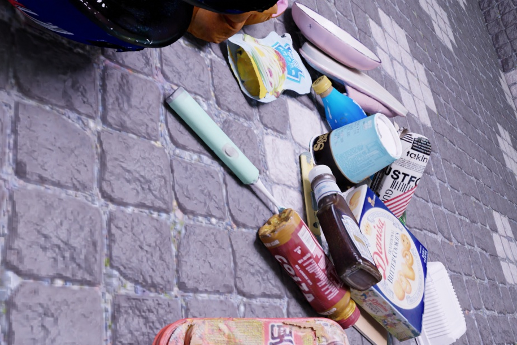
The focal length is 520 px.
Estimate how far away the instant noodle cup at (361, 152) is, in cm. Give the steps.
Edge pixels: (315, 164), (392, 123)
True size parallel to the image plane ~ 14.1 cm
Size in the image = sqrt((392 - 315)**2 + (164 - 123)**2) = 87 px
Depth = focal length * true size / size in the image = 520 * 14.1 / 87 = 84.3 cm
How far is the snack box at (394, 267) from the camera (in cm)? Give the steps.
Edge pixels: (352, 188), (416, 336)
True size parallel to the image plane ~ 25.5 cm
Size in the image = sqrt((416 - 352)**2 + (336 - 188)**2) = 161 px
Depth = focal length * true size / size in the image = 520 * 25.5 / 161 = 82.4 cm
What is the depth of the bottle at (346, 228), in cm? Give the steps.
Edge pixels: (309, 172), (369, 288)
True size parallel to the image plane ~ 18.0 cm
Size in the image = sqrt((369 - 309)**2 + (288 - 172)**2) = 131 px
Depth = focal length * true size / size in the image = 520 * 18.0 / 131 = 71.5 cm
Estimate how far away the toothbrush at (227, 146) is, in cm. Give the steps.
Edge pixels: (172, 93), (282, 208)
True size parallel to the image plane ~ 20.1 cm
Size in the image = sqrt((282 - 172)**2 + (208 - 93)**2) = 159 px
Depth = focal length * true size / size in the image = 520 * 20.1 / 159 = 65.7 cm
